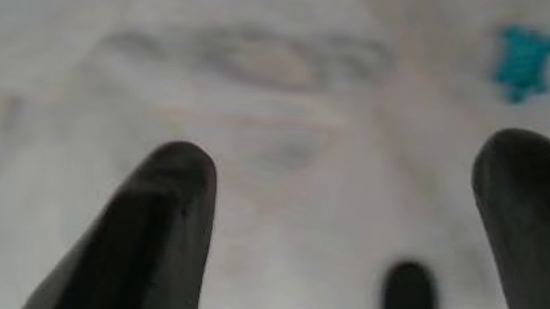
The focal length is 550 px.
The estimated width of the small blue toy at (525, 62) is 6.3 cm.
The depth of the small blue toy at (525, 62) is 64.8 cm.
